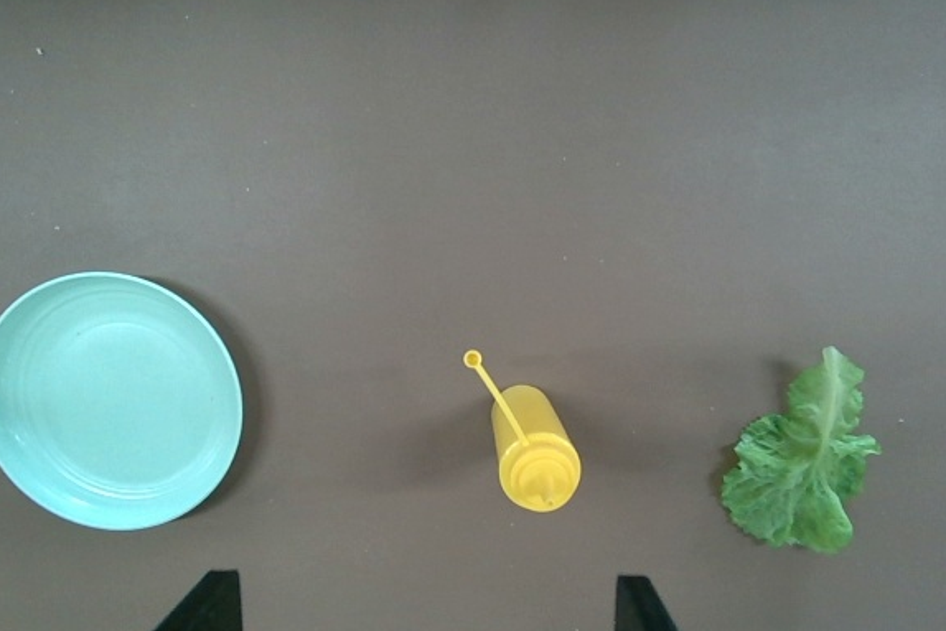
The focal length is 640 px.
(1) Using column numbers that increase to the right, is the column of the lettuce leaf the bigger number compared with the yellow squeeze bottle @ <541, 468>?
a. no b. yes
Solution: b.
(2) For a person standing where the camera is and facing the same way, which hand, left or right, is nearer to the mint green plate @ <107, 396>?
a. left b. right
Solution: a.
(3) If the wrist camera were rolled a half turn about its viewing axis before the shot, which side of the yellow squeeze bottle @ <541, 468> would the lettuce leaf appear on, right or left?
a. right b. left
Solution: b.
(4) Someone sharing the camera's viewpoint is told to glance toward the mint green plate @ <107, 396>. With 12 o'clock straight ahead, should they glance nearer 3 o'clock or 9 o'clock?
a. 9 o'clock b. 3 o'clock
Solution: a.
